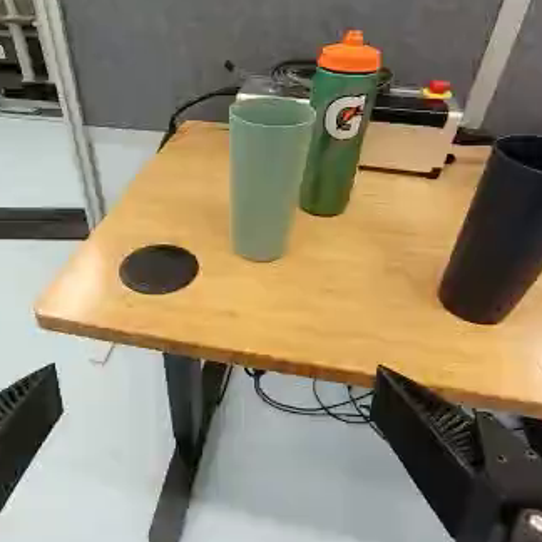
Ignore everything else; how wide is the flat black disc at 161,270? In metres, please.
0.093 m

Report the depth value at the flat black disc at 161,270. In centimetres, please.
46.9 cm

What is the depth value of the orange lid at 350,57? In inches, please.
17.2 in

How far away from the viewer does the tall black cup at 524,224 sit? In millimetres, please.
325 mm

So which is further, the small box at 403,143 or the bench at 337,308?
the small box

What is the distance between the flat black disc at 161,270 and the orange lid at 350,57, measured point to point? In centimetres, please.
31.7 cm

